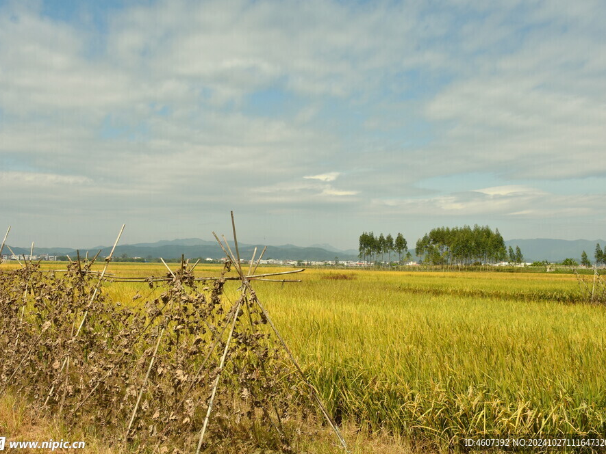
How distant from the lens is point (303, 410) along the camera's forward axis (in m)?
6.01

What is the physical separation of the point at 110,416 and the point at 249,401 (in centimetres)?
212

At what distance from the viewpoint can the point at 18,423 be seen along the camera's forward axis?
5635 mm

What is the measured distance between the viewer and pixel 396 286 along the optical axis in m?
31.6

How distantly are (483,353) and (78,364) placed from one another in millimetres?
6221

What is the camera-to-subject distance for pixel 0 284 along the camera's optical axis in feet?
28.9

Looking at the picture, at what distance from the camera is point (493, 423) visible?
4.88m

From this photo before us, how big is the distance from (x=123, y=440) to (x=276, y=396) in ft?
6.08

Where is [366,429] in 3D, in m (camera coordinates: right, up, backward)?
(0.85, -2.71, -5.51)

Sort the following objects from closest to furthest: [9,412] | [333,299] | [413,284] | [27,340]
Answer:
[9,412]
[27,340]
[333,299]
[413,284]

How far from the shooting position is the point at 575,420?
4.81m

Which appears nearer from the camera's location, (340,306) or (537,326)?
(537,326)

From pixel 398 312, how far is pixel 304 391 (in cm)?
660

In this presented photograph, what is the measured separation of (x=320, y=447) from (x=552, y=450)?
258 centimetres

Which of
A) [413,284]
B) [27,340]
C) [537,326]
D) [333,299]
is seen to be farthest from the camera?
[413,284]

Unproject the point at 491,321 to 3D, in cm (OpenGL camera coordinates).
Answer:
(487, -245, -1078)

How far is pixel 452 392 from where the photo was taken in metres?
5.48

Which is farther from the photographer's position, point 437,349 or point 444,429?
point 437,349

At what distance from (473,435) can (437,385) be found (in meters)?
0.65

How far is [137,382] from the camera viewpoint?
5440 mm

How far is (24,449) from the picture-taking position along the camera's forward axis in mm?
5097

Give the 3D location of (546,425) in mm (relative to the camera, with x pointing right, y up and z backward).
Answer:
(2776, -2275, -4764)

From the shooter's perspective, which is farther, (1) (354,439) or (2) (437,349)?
(2) (437,349)
